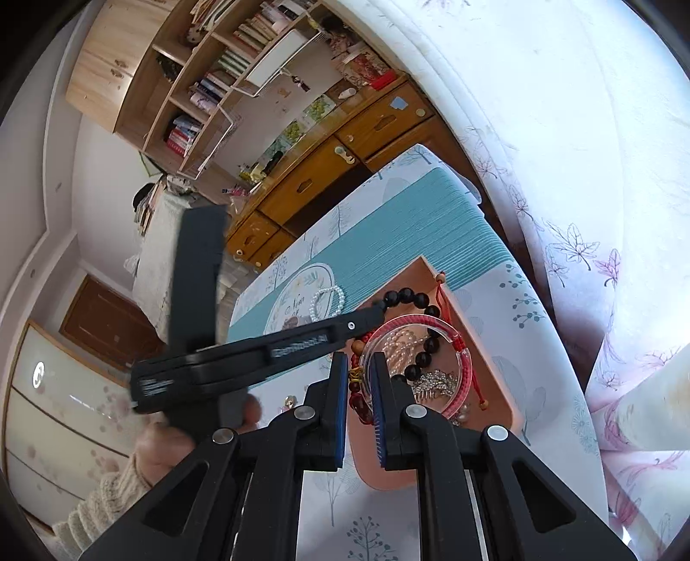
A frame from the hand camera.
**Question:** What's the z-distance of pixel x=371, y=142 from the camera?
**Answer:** ~87.6 cm

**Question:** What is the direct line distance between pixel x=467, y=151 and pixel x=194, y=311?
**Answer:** ~71.2 cm

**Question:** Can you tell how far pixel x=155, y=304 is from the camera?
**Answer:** ~178.0 cm

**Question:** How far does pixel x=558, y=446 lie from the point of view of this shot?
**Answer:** ~13.0 cm

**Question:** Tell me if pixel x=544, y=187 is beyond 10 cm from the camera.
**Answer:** yes

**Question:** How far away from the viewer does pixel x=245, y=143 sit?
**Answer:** ~133.0 cm

